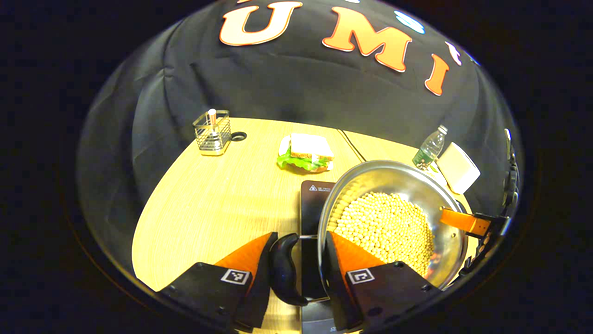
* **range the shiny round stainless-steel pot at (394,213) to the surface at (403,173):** 74 mm.
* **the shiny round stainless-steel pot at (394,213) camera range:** 179 mm.
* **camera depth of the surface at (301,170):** 333 mm.
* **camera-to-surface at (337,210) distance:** 173 mm.
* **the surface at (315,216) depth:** 191 mm.
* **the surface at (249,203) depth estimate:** 248 mm.
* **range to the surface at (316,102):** 512 mm.
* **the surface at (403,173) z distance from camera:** 196 mm.
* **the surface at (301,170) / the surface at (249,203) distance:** 143 mm.
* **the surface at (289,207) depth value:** 252 mm.
